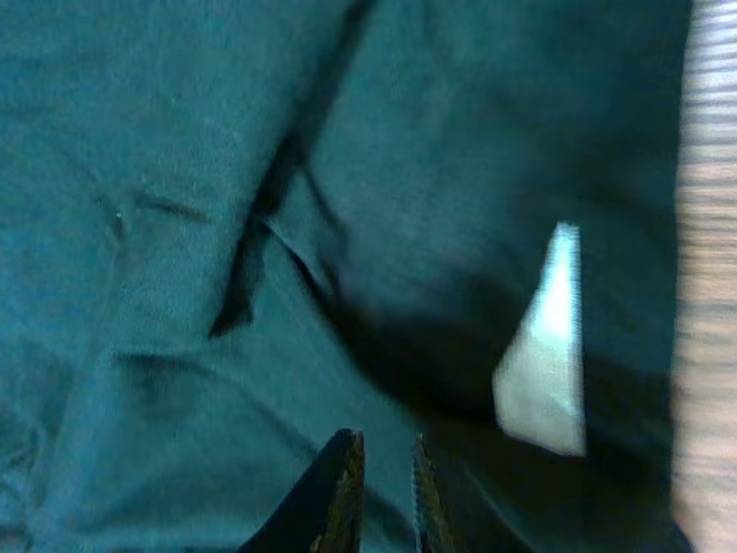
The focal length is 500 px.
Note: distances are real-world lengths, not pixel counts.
[request] Distance, the spot at (522, 320) to the spot at (333, 125)? Reply in plain English.
[reply] Straight-line distance, the spot at (522, 320) to the spot at (333, 125): 8.4 cm.
[request] does the camera sit more than 18 cm from the spot at (321, 25)
[reply] No
[request] Let me know the depth of the spot at (522, 320). Use a full sentence.
[reply] Looking through the camera, the spot at (522, 320) is about 15.2 cm away.
[request] How far off is the spot at (321, 25) from the spot at (74, 303)? Use a full sentence.
[reply] The spot at (321, 25) lies at a distance from the spot at (74, 303) of about 15.2 cm.
